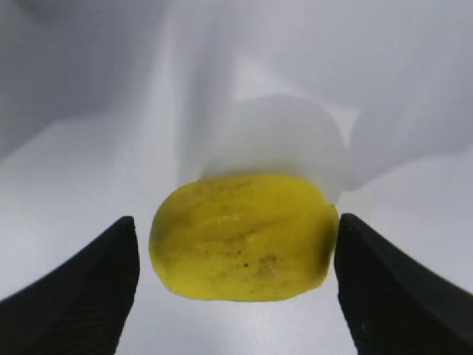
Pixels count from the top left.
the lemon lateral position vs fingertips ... Right 0.8 cm.
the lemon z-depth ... 11.4 cm.
